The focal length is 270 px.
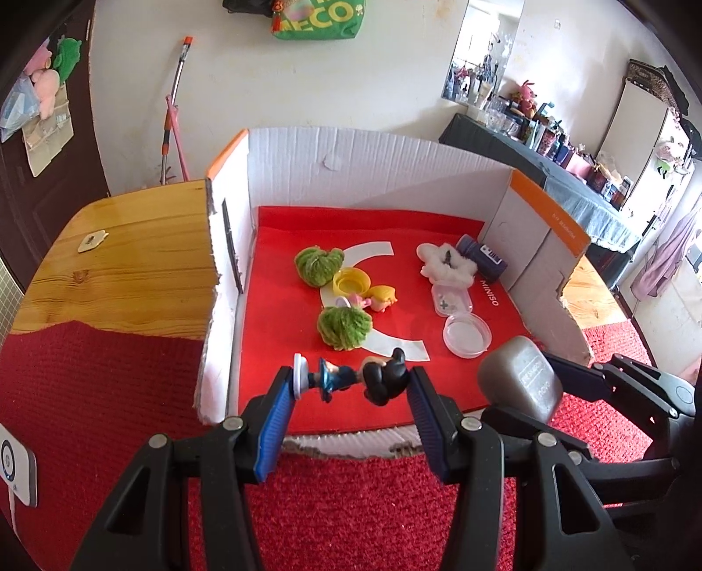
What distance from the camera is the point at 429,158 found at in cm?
22.7

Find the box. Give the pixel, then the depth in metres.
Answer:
[377,163], 0.227 metres

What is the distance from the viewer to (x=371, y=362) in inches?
4.44

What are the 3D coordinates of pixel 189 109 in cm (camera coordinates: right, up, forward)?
(-72.3, 87.4, 80.0)

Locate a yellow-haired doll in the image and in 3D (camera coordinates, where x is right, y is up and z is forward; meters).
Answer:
(380, 301), at (0.022, 0.002, 0.203)

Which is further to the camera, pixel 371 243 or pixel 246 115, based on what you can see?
pixel 246 115

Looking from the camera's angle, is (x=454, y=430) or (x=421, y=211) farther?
(x=421, y=211)

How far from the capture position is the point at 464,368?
7.40 inches

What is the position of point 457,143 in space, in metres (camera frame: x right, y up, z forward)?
(0.492, 0.743, 1.014)

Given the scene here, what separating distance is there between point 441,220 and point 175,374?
29.4 centimetres

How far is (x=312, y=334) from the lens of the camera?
7.50 inches

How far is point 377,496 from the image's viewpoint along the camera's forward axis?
0.131m

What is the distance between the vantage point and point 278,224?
0.253 meters

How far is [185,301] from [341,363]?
0.469 ft

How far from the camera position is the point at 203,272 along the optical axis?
0.222 metres

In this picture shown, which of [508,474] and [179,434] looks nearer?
[508,474]

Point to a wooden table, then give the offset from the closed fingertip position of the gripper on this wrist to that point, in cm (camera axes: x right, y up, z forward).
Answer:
(132, 246), offset (-25.4, 10.2, 9.9)

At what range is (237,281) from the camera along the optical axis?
0.197m

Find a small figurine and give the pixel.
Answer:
(351, 381)

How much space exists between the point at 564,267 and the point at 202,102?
1.352 meters

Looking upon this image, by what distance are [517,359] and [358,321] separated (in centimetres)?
9.7
